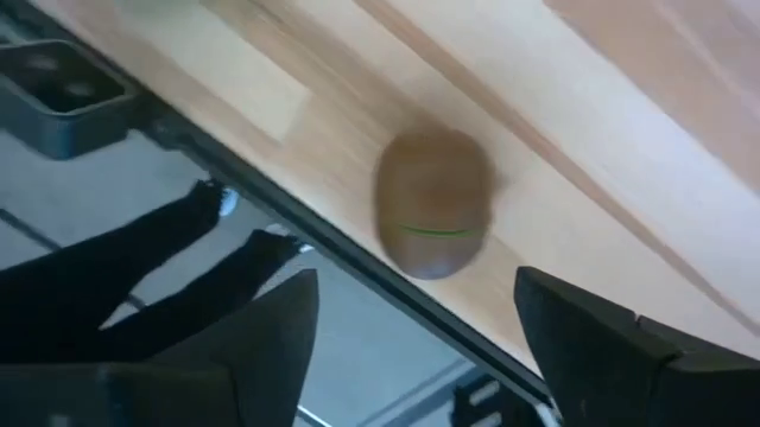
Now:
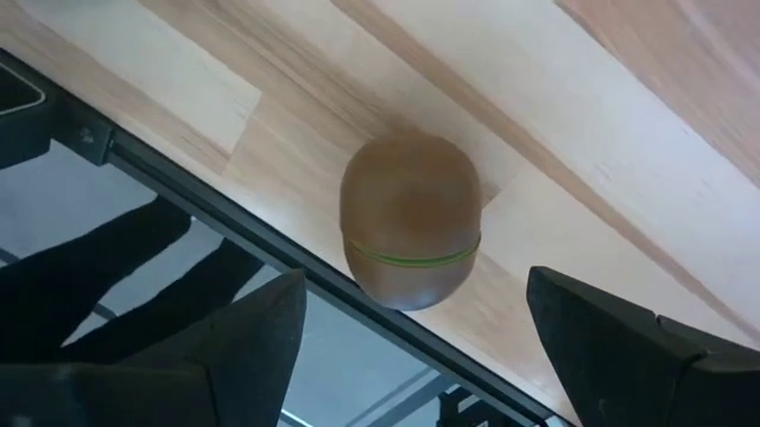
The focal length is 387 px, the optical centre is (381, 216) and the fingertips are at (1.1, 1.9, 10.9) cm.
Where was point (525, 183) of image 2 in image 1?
[536, 175]
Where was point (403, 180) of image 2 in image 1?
[428, 170]
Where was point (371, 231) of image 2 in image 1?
[398, 207]
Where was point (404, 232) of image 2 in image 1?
[426, 208]
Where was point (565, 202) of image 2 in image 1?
[572, 193]
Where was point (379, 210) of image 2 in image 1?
[406, 189]
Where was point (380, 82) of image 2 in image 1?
[411, 84]
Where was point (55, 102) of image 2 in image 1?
[136, 97]
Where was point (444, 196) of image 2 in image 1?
[462, 180]
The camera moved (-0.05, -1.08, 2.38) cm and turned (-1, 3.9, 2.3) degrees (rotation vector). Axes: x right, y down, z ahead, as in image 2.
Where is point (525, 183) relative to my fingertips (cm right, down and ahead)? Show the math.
In image 1: (536, 175)
Lens distortion: small
Without the rotation = (536, 175) rotated by (1, -3.9, -2.3) degrees = (505, 164)
Parallax in x = 505 - 525 = -20 px
Pixels from centre = 505 - 381 = 124 px
Depth = (focal length · move right - pixels from centre · move ahead) / parallax = (387 · (-0.05) - 124 · 2.38) / (-20) = (-19.35 - 295.12) / (-20) = -314.47 / (-20) = 15.7 cm
Right of the camera = (x - centre x) · depth / focal length = (525 - 381) · 15.7 / 387 = 5.8 cm
Down from the camera = (y - centre y) · depth / focal length = (183 - 216) · 15.7 / 387 = -1.3 cm
From the fingertips = (right, down, depth) - fingertips = (5.8, -1.3, 15.7) - (1.1, 1.9, 10.9) = (4.7, -3.2, 4.8) cm
Between the fingers? no
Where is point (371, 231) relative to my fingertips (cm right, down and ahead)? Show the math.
In image 1: (398, 207)
Lens distortion: small
Without the rotation = (398, 207) rotated by (1, -3.9, -2.3) degrees = (371, 200)
Parallax in y = 200 - 231 = -31 px
Pixels from centre = 200 - 216 = -16 px
Depth = (focal length · move down - pixels from centre · move ahead) / parallax = (387 · (-1.08) - (-16) · 2.38) / (-31) = (-417.96 - (-38.08)) / (-31) = -379.88 / (-31) = 12.3 cm
Right of the camera = (x - centre x) · depth / focal length = (371 - 381) · 12.3 / 387 = -0.3 cm
Down from the camera = (y - centre y) · depth / focal length = (231 - 216) · 12.3 / 387 = 0.5 cm
From the fingertips = (right, down, depth) - fingertips = (-0.3, 0.5, 12.3) - (1.1, 1.9, 10.9) = (-1.4, -1.4, 1.4) cm
Between the fingers? no
